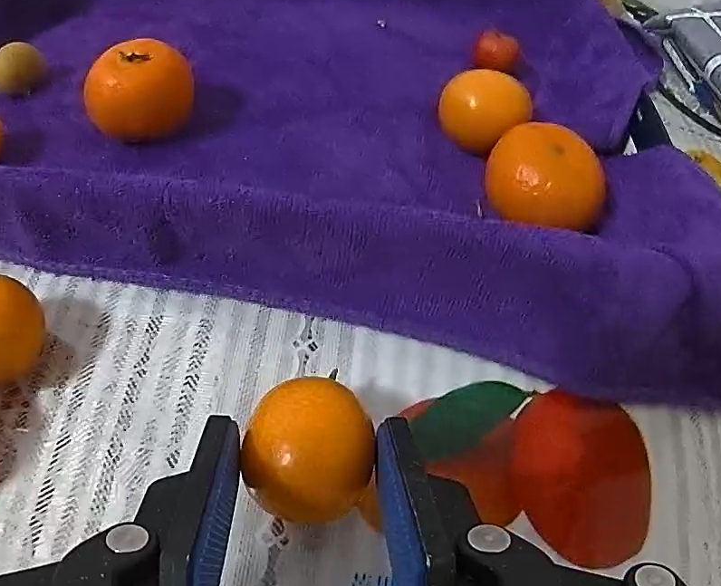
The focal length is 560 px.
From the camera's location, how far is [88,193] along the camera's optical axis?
5.45 inches

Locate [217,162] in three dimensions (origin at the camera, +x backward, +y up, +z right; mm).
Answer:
(-193, 47, -51)

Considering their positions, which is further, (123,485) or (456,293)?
(456,293)

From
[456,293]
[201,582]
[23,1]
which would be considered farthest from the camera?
[23,1]

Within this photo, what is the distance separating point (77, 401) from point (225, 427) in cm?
6.0

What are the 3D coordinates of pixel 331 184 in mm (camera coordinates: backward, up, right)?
(-190, 37, -10)

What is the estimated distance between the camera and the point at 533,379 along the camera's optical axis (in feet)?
0.505

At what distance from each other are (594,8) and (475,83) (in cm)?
11.7

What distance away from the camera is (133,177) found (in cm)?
13.9

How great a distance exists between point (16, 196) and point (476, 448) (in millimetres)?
148

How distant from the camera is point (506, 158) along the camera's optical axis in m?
0.170

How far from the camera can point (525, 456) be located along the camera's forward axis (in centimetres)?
14.0

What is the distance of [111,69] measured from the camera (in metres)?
0.174

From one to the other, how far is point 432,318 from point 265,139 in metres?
0.097

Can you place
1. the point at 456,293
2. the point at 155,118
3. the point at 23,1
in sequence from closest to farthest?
1. the point at 456,293
2. the point at 155,118
3. the point at 23,1

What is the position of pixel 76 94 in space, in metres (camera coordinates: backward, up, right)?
(-0.216, 0.090, -0.125)

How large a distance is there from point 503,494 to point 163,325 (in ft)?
0.346

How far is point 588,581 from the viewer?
0.240ft

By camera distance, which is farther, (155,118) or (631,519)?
(155,118)

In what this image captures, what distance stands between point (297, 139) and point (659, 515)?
17.5 cm

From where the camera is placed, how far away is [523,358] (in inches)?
6.02

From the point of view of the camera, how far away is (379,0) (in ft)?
0.888

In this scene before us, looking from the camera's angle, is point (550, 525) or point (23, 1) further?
point (23, 1)
